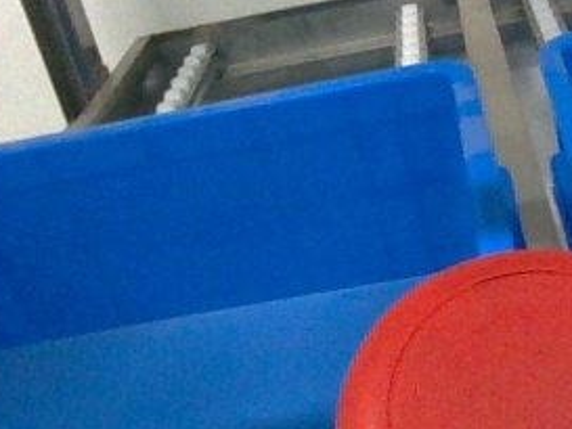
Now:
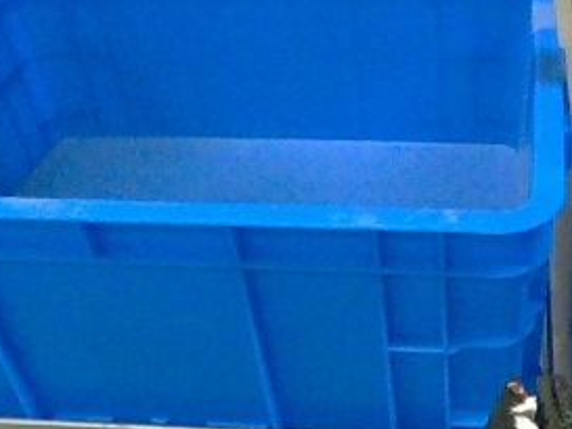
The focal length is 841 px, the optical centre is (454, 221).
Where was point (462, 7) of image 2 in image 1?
[383, 130]
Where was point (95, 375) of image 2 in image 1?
out of view
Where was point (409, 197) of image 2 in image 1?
hidden
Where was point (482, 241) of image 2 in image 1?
out of view
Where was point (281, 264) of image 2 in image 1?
out of view
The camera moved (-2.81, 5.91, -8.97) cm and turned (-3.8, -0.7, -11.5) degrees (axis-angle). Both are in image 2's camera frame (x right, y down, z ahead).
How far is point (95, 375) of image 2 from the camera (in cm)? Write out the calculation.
Match in image 1: out of view, so can't triangulate
Depth by eye: about 44.5 cm
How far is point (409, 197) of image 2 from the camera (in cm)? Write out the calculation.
Match in image 1: hidden, so can't triangulate
Depth by eye: about 63.8 cm
